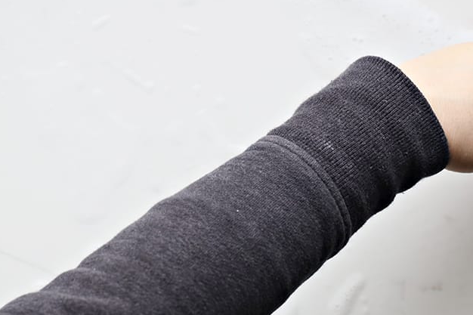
In this image, the depth of the ribbed cuff located at [370, 135] is roughly sixty-seven centimetres.
The true width of the ribbed cuff located at [370, 135] is eight centimetres.
